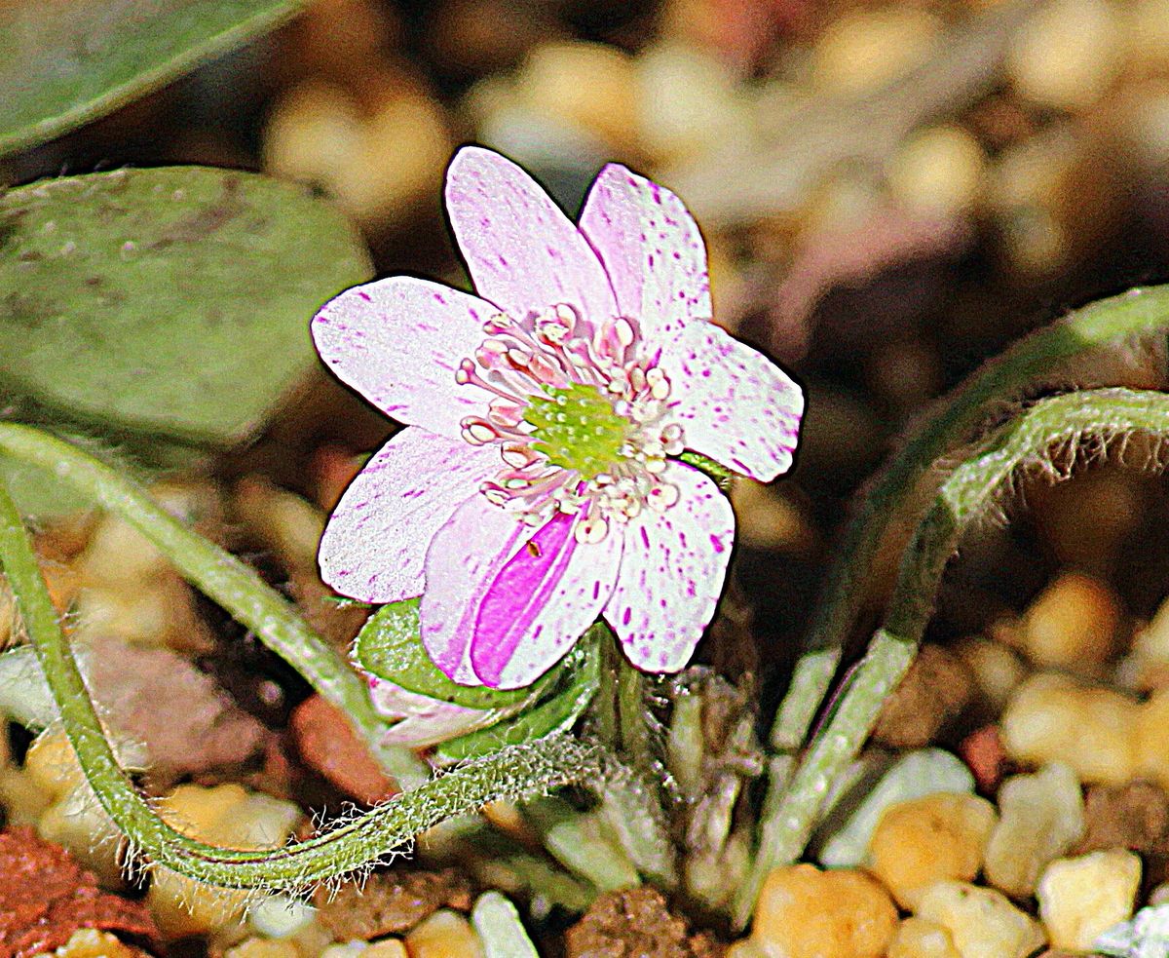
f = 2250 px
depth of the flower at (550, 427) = 10.5 centimetres
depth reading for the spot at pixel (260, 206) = 13.7 centimetres
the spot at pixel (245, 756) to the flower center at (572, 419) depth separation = 2.7 centimetres
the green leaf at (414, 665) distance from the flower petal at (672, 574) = 1.4 centimetres
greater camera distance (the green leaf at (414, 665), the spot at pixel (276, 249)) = the spot at pixel (276, 249)
